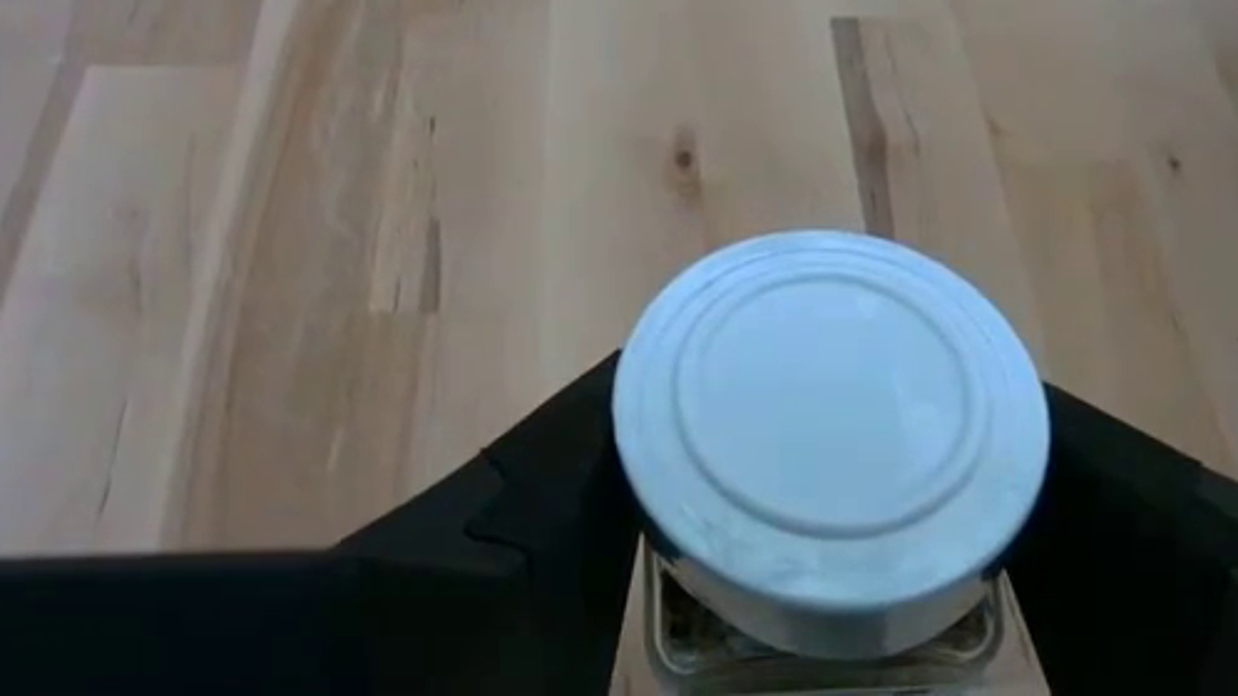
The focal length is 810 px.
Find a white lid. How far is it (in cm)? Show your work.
Position in the image: (829, 406)
Edges: (637, 323), (1024, 517)
Apparent size = √((1024 − 637)² + (517 − 323)²) = 433 px
Physical size ≈ 4.3 cm
Distance from the camera = focal length × physical size ÷ apparent size = 810 × 4.3 ÷ 433 = 8.0 cm
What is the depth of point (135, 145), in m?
0.22
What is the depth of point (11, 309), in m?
0.20
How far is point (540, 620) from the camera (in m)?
0.06
